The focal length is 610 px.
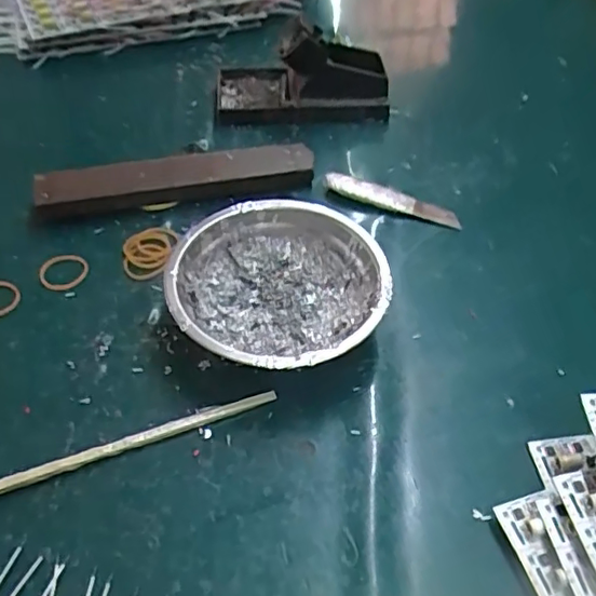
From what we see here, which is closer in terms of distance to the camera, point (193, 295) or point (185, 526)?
point (185, 526)

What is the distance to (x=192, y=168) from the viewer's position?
43.9cm

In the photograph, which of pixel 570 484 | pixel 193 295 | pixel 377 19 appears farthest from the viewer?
pixel 377 19

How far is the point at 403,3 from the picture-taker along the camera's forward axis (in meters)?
0.64

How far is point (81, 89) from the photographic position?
1.682ft

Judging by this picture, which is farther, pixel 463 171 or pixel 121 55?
pixel 121 55

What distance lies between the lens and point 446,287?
1.267 feet

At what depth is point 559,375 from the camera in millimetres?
350

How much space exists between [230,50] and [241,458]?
1.366ft

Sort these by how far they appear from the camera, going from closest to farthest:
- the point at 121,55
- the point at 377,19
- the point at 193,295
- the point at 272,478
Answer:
the point at 272,478
the point at 193,295
the point at 121,55
the point at 377,19

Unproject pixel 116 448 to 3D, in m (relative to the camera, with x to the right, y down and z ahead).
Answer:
(-0.095, 0.078, 0.315)

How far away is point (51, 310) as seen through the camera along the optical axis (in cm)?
38.5

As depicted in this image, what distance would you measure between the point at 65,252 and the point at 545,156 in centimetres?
36.9

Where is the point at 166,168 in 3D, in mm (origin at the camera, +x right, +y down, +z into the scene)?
(-95, -93, 439)

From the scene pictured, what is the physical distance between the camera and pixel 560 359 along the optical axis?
357 mm

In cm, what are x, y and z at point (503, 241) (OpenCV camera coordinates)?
(14.0, -3.9, 41.3)

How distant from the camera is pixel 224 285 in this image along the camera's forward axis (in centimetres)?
38.6

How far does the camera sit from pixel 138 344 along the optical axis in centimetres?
36.3

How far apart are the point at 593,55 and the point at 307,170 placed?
34.9cm

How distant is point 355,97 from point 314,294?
0.20 meters

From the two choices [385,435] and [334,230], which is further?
[334,230]

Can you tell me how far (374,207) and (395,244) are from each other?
0.109ft

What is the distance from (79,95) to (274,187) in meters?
0.19
